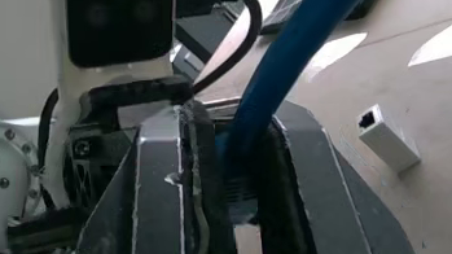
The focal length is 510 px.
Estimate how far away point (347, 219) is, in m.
0.065
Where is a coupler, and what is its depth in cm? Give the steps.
Location: (390, 138)
Edges: (362, 114), (411, 167)
Size in the image = √((411 − 362)² + (167 − 114)²) = 72 px
Real size ≈ 4.2 cm
Depth = focal length × real size / size in the image = 510 × 4.2 / 72 = 29.8 cm
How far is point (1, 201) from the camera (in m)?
0.270
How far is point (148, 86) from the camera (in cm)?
21.1
